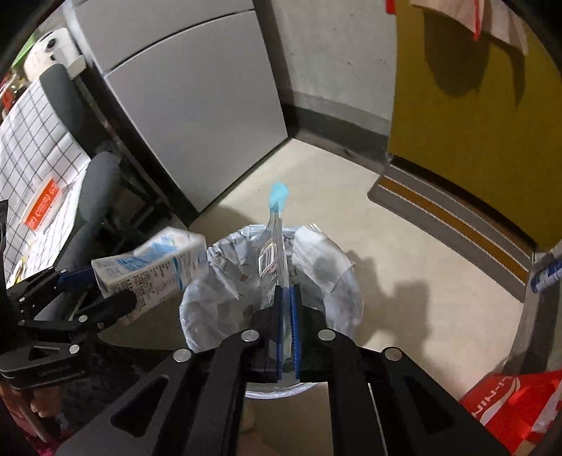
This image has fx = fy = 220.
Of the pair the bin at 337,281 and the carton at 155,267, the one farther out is the bin.
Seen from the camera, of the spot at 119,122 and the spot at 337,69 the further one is the spot at 337,69.
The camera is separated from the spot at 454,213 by fifty-six centimetres.
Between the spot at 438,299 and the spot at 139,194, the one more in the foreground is the spot at 438,299.
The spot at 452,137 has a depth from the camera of forty centimetres.
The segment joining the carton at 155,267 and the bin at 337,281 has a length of twenty-three centimetres.
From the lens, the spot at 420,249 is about fifty-five centimetres away.
